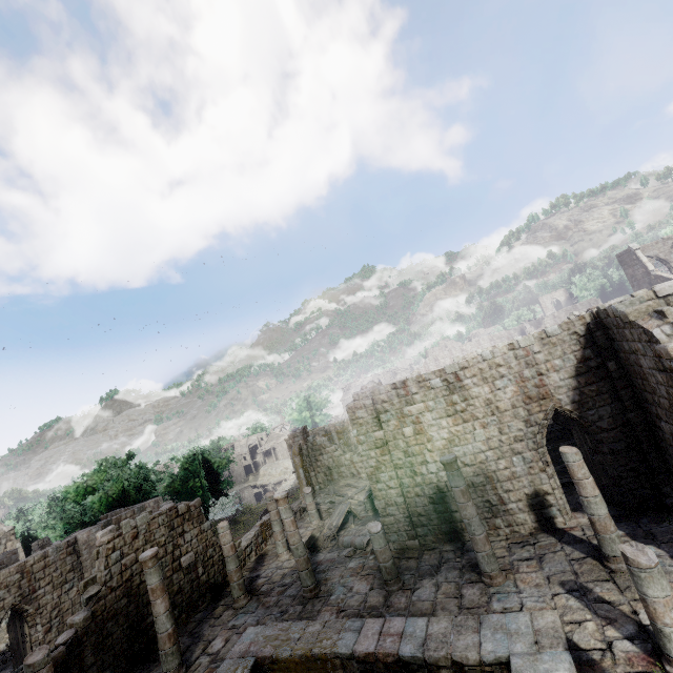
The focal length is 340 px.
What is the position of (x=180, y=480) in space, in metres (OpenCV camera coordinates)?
(-15.60, 14.34, 33.62)

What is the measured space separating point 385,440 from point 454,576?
5292 millimetres

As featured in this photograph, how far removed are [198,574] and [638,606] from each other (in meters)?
16.4

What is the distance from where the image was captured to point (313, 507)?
21.1 metres

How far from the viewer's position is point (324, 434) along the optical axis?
36750mm

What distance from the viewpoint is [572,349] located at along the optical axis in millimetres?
12547

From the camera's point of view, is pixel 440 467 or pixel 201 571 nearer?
pixel 440 467

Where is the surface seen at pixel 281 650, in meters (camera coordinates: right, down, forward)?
(-1.67, 9.52, 10.20)

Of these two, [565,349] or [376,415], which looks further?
[376,415]

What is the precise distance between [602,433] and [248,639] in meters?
14.1

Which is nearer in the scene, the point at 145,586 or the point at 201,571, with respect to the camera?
the point at 145,586

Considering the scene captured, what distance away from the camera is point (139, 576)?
44.5ft

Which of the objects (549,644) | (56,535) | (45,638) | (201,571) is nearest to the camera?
(549,644)

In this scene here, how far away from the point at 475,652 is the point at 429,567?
475 centimetres

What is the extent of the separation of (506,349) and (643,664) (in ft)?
29.6

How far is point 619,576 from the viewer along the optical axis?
9.16 meters

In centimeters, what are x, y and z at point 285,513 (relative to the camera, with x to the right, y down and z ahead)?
(-205, 711, 1350)

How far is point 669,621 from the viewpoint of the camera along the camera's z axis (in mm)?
6312

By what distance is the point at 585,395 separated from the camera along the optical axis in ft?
40.4

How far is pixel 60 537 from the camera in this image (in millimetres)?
37156

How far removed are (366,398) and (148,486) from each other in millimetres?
35128

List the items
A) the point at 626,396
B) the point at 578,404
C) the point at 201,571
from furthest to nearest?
the point at 201,571, the point at 578,404, the point at 626,396

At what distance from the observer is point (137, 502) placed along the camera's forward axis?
35.0m
